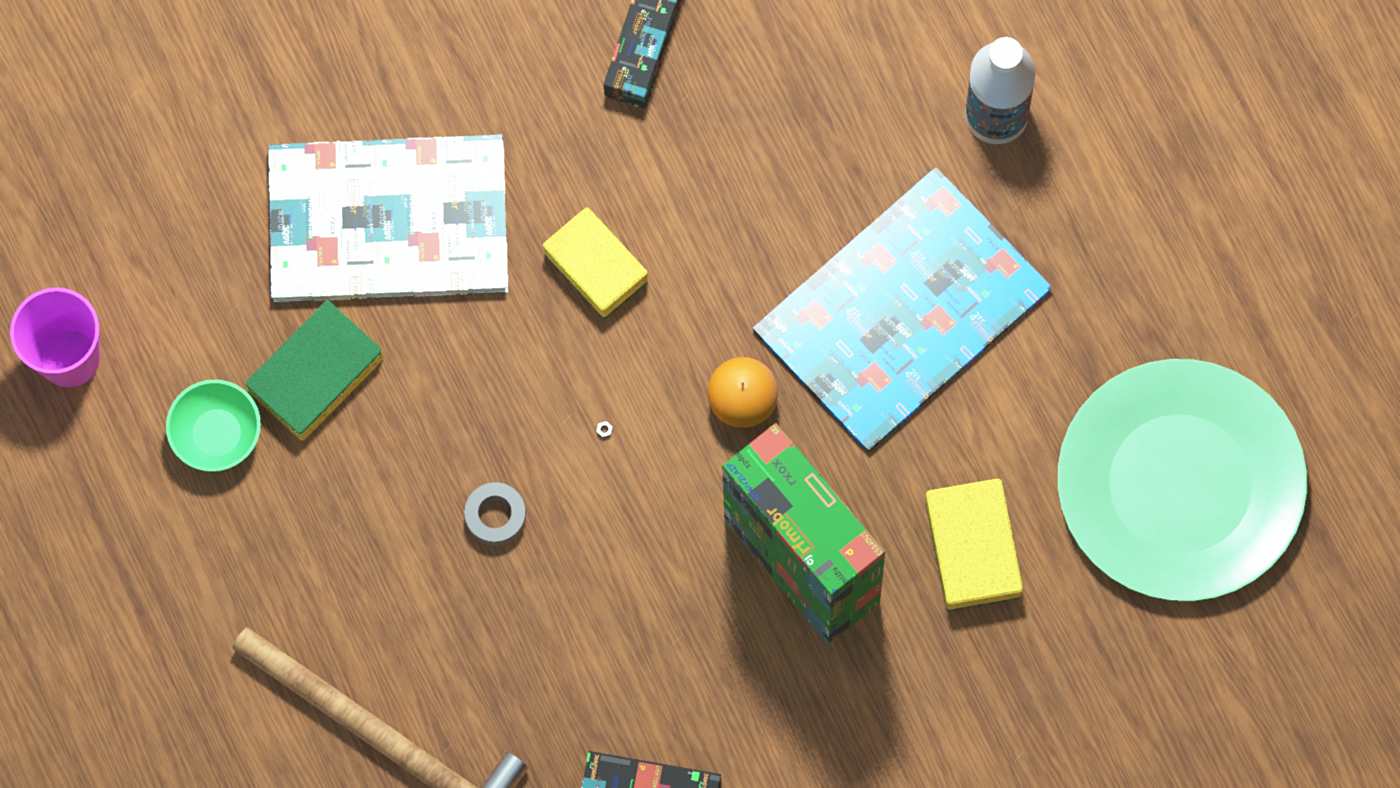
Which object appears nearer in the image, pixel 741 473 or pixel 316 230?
pixel 741 473

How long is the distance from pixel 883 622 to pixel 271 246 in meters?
0.693

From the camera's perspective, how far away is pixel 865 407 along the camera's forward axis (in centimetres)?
450.3

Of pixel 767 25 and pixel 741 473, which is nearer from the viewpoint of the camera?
pixel 741 473

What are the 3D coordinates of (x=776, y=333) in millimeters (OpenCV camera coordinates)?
(73, -58, 4523)

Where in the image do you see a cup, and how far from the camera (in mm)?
(57, 336), 4540 mm

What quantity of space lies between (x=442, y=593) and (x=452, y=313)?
0.906ft

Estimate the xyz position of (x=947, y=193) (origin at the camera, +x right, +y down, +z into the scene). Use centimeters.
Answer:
(23.9, -19.4, 455.7)

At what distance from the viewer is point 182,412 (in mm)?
4506

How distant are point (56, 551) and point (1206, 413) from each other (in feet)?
3.623

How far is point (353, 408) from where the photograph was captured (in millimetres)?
4522

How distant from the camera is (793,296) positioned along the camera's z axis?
4533 millimetres

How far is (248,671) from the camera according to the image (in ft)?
14.624

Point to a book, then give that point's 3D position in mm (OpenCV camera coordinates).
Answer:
(902, 309), at (194, -81, 4528)

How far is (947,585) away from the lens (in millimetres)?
4435

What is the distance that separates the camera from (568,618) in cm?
446.6

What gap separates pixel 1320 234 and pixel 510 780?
94.3cm

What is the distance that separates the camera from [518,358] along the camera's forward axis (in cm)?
453.2
